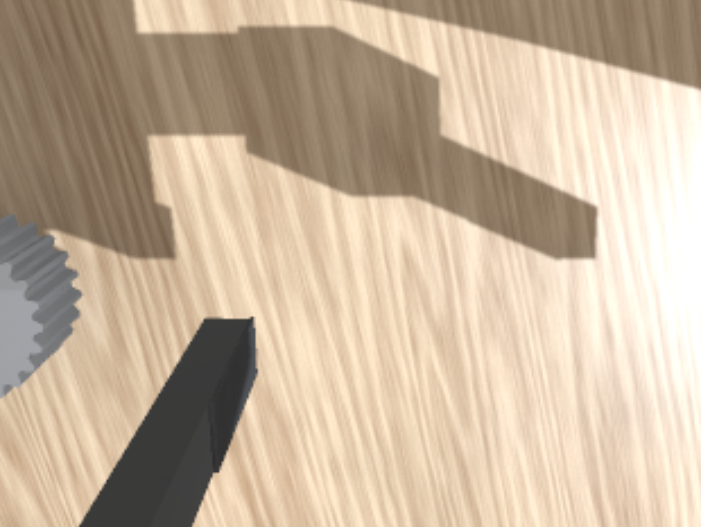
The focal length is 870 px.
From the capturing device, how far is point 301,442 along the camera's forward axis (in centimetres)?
20.9

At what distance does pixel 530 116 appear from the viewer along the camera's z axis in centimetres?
18.5

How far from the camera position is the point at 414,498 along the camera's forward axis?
21.2 centimetres

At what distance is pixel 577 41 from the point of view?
0.592 ft

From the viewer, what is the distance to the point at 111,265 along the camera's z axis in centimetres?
19.9

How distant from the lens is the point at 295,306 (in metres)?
0.20

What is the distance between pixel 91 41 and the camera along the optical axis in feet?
0.61

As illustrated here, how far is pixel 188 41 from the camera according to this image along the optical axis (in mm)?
185
